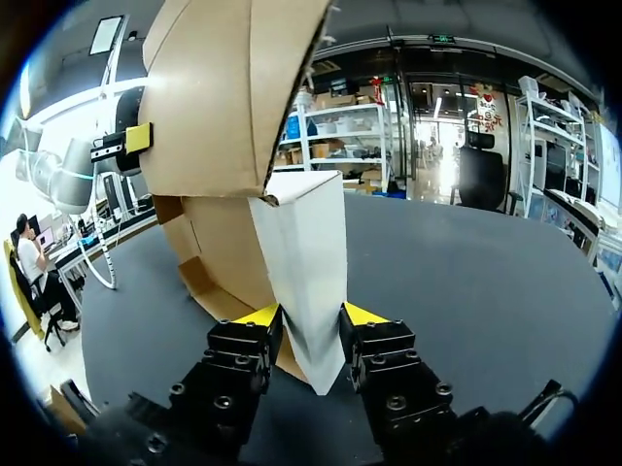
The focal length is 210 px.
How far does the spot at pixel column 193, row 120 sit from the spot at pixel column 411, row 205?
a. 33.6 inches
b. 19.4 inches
b
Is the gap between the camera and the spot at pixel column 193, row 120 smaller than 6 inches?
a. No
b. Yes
b
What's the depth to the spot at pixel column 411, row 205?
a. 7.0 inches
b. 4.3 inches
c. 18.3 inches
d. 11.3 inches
c
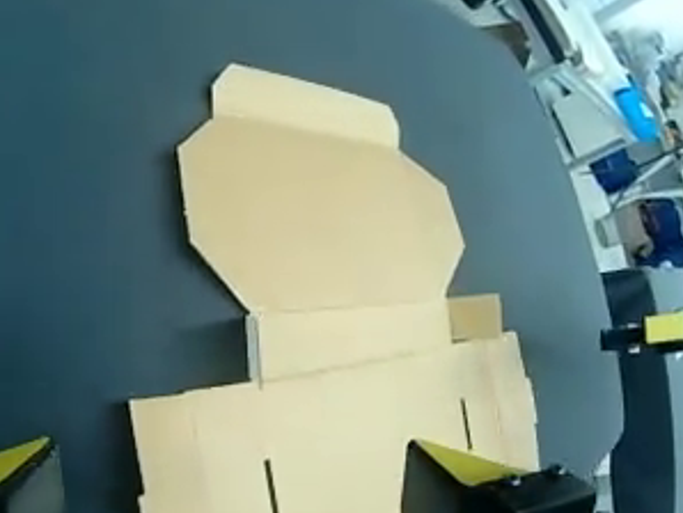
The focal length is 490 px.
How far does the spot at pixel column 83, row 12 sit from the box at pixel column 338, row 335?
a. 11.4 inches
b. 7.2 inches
a
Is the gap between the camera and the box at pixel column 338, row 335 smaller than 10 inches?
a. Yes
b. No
b
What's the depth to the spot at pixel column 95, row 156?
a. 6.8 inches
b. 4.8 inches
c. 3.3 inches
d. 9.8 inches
d
